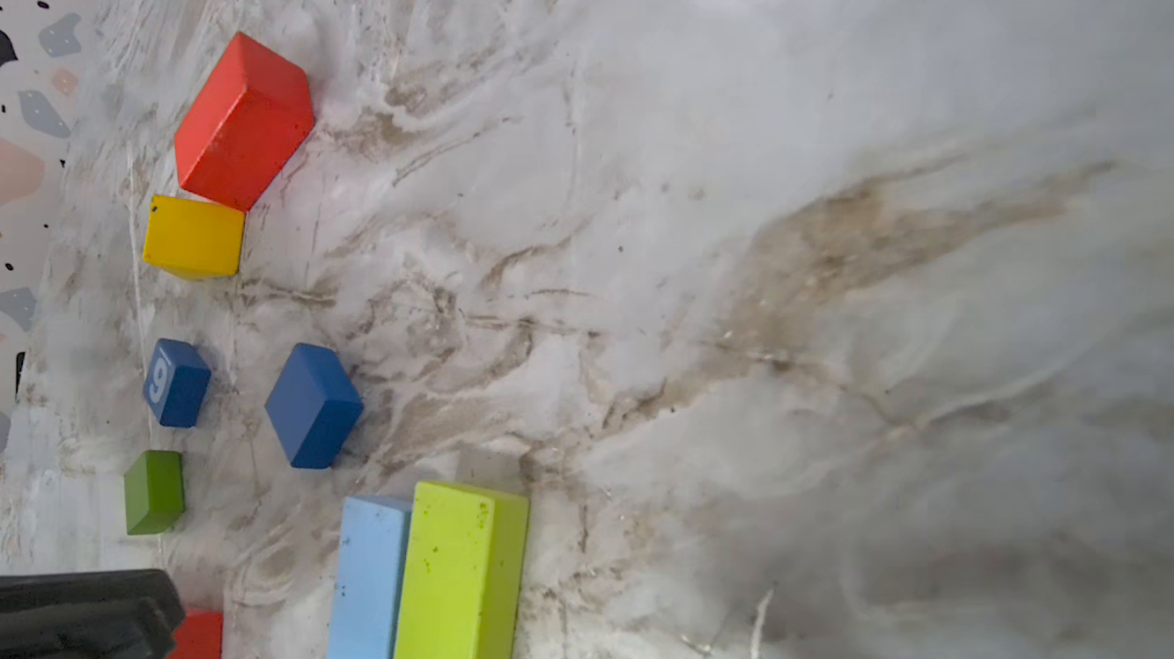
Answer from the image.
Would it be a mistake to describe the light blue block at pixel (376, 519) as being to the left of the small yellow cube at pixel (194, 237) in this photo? yes
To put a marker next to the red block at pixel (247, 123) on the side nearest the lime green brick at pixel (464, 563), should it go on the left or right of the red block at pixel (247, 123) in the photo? right
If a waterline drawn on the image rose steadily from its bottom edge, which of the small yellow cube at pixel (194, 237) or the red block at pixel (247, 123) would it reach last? the red block
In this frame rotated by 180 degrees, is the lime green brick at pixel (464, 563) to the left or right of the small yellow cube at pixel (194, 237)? left
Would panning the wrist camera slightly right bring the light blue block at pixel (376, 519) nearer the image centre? no
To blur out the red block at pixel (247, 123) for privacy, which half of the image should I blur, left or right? left
